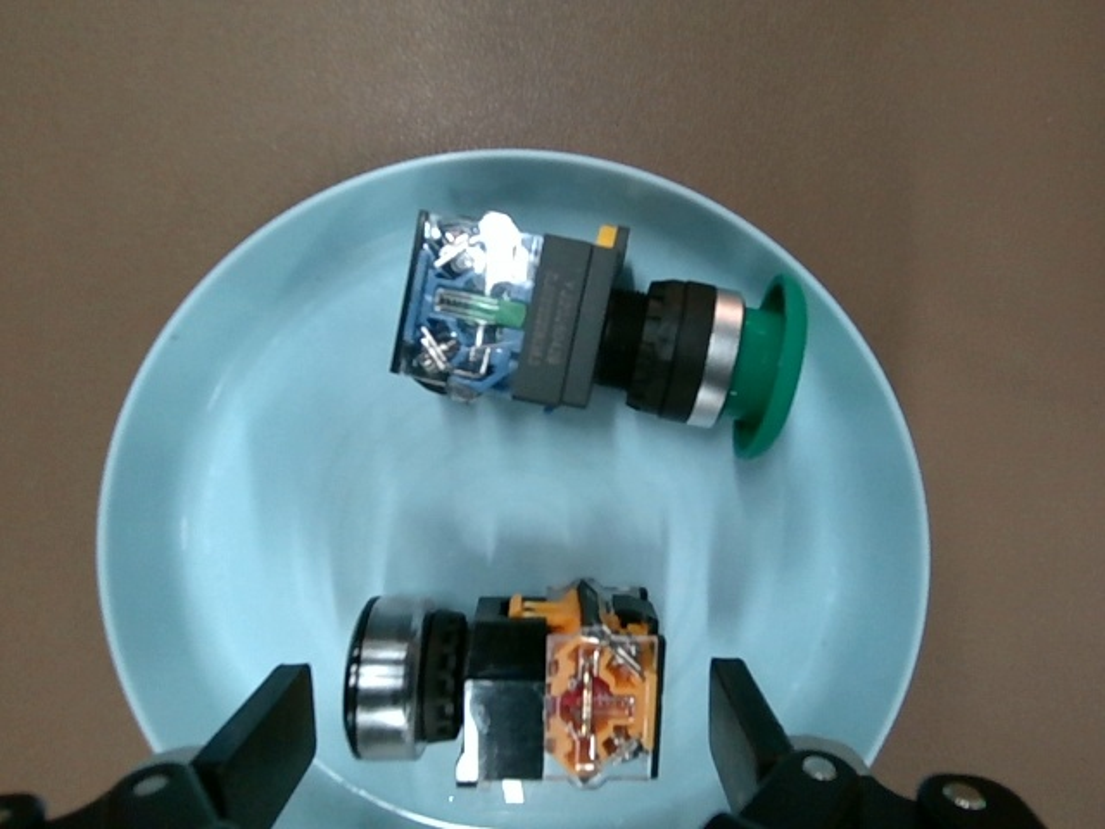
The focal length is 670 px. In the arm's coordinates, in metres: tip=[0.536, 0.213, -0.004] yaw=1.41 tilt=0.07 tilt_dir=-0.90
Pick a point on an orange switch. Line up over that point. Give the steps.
Orange switch: pixel (518, 700)
Going straight down, the gripper lands at: (515, 675)
Gap right in the picture ≈ 0.003 m
Gap up in the picture ≈ 0.008 m, ignoring height (the point only appears below the landing spot because of the viewpoint)
Picture right, in the arm's axes = (cos(yaw), sin(yaw)) = (cos(1.41), sin(1.41)) = (0.160, 0.987)
Picture up, in the arm's axes = (-sin(yaw), cos(yaw)) = (-0.987, 0.160)
Move = gap right × picture right + gap up × picture up = 0.003 × (0.160, 0.987) + 0.008 × (-0.987, 0.160) = (-0.007, 0.004) m
Target = tip + move = (0.536, 0.213) + (-0.007, 0.004) = (0.529, 0.217) m
Distance to move = √((-0.007)² + 0.004²) = 0.008 m
Lined up already (within 0.02 m)? 0.008 < 0.02, so yes
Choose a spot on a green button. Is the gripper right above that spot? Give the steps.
Green button: pixel (587, 330)
Going straight down, the gripper lands at: (515, 675)
Gap right in the picture ≈ 0.018 m
Gap up in the picture ≈ 0.084 m
Picture right, in the arm's axes = (cos(yaw), sin(yaw)) = (cos(1.41), sin(1.41)) = (0.160, 0.987)
Picture up, in the arm's axes = (-sin(yaw), cos(yaw)) = (-0.987, 0.160)
Move = gap right × picture right + gap up × picture up = 0.018 × (0.160, 0.987) + 0.084 × (-0.987, 0.160) = (-0.080, 0.031) m
Target = tip + move = (0.536, 0.213) + (-0.080, 0.031) = (0.456, 0.244) m
Distance to move = √((-0.080)² + 0.031²) = 0.086 m
Lined up (within 0.02 m)? 0.086 ≥ 0.02, so no
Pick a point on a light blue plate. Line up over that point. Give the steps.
Light blue plate: pixel (227, 518)
Going straight down, the gripper lands at: (515, 675)
Gap right in the picture ≈ -0.071 m
Gap up in the picture ≈ 0.039 m
Picture right, in the arm's axes = (cos(yaw), sin(yaw)) = (cos(1.41), sin(1.41)) = (0.160, 0.987)
Picture up, in the arm's axes = (-sin(yaw), cos(yaw)) = (-0.987, 0.160)
Move = gap right × picture right + gap up × picture up = -0.071 × (0.160, 0.987) + 0.039 × (-0.987, 0.160) = (-0.050, -0.064) m
Target = tip + move = (0.536, 0.213) + (-0.050, -0.064) = (0.486, 0.149) m
Distance to move = √((-0.050)² + (-0.064)²) = 0.081 m
Lined up already (within 0.02 m)? 0.081 ≥ 0.02, so no
